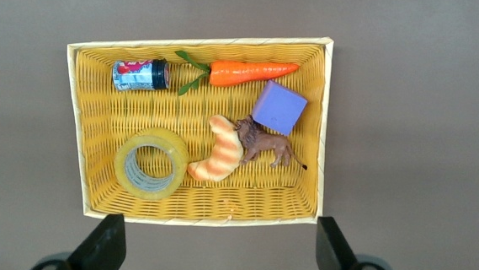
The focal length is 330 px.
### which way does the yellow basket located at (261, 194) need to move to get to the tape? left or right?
left

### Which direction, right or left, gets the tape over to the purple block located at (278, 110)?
right

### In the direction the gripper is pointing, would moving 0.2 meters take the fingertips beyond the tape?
nope

